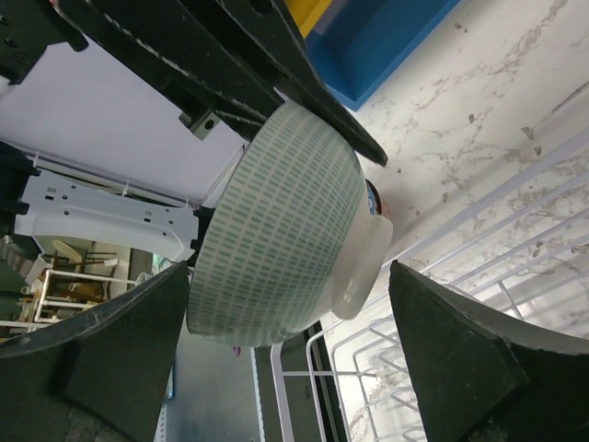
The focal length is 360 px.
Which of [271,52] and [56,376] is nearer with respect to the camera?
[56,376]

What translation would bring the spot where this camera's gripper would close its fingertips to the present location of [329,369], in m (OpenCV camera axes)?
(0.047, 0.160, 0.289)

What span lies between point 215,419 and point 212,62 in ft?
2.024

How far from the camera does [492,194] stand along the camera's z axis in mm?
216

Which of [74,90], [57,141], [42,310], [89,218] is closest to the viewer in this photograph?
[89,218]

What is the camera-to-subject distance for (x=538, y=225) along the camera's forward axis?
29.4 centimetres

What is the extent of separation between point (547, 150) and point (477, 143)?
0.213 feet

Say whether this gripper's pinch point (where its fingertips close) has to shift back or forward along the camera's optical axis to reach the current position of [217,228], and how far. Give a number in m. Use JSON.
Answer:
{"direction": "back", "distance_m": 0.036}

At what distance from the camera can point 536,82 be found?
32.5cm

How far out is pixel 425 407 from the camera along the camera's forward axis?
4.32 inches

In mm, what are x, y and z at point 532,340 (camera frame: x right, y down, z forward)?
(49, 24, 72)

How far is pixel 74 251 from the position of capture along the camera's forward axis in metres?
4.314

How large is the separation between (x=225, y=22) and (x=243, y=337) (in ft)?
0.384

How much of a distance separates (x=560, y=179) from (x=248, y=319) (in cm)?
29.4

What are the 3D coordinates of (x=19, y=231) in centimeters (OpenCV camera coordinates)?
(-29.5, 1.0, 38.4)

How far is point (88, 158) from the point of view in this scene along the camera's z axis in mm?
753

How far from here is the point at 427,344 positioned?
10.8 cm

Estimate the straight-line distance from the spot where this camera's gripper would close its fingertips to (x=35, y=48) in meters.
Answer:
0.196

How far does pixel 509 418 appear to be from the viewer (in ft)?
0.225

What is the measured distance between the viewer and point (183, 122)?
194 millimetres

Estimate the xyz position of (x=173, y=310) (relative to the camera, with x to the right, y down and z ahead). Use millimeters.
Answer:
(-43, 32, 128)

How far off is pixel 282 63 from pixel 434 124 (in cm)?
31.5

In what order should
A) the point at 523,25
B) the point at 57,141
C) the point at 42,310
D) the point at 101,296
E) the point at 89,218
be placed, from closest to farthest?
the point at 523,25, the point at 89,218, the point at 57,141, the point at 42,310, the point at 101,296

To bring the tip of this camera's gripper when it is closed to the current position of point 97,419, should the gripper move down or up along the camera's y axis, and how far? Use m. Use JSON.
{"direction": "down", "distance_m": 0.023}

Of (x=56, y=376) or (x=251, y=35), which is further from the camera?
(x=251, y=35)

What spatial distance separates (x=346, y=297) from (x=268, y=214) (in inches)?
2.08
